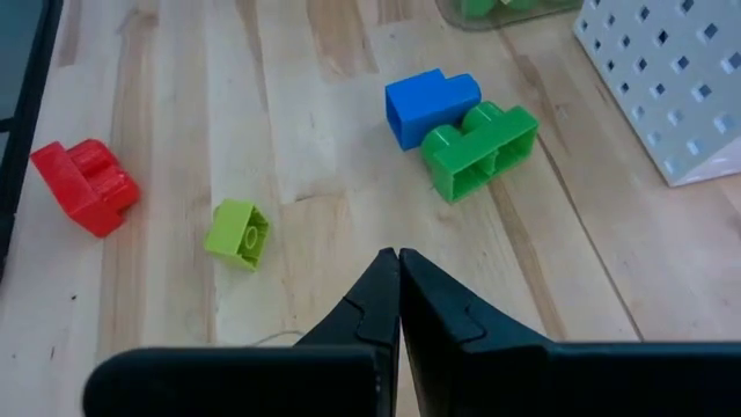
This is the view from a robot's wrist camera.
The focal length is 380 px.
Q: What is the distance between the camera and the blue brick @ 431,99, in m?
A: 0.234
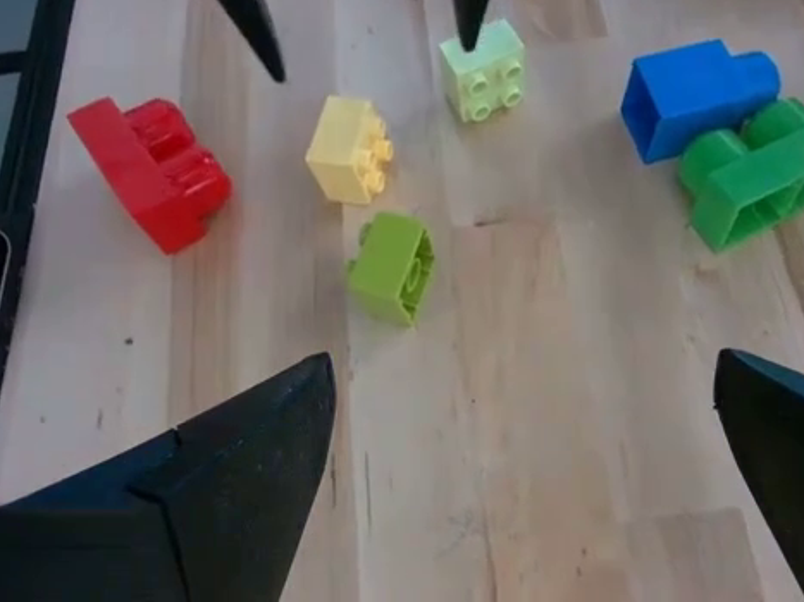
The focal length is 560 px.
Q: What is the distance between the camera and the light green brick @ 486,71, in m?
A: 0.233
